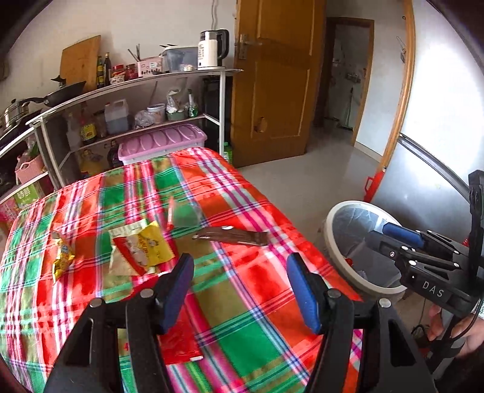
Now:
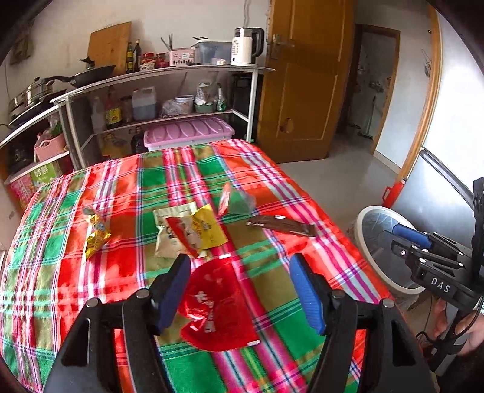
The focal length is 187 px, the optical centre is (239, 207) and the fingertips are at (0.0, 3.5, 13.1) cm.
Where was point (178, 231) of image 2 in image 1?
[124, 251]
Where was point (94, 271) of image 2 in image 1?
[63, 291]
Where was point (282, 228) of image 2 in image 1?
[229, 239]
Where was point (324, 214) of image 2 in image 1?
[283, 218]
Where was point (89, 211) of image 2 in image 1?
[56, 235]
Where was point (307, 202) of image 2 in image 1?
[263, 207]
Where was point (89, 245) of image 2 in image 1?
[56, 267]
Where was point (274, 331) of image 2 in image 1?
[218, 347]
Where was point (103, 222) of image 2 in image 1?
[67, 244]
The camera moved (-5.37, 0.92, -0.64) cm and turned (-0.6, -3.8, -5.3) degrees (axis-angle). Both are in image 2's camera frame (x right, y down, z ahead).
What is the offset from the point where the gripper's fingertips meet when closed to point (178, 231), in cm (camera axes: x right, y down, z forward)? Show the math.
In image 1: (124, 251)
Lens distortion: too large to triangulate
Estimated depth ≈ 18.9 cm
Right of the camera ≈ -6.5 cm
Down from the camera ≈ 2.5 cm
From the fingertips = (right, down, depth) - fingertips = (-6.5, 2.5, 18.9) - (0.0, 3.5, 13.1) = (-6.5, -1.0, 5.8) cm
Would the fingertips close on that exact spot? no
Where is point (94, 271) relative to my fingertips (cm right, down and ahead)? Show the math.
In image 1: (63, 291)
Lens distortion: too large to triangulate
Estimated depth ≈ 16.0 cm
Right of the camera ≈ -17.0 cm
Down from the camera ≈ 7.5 cm
From the fingertips = (right, down, depth) - fingertips = (-17.0, 7.5, 16.0) - (0.0, 3.5, 13.1) = (-17.0, 4.0, 2.9) cm
Would the fingertips close on that exact spot? no
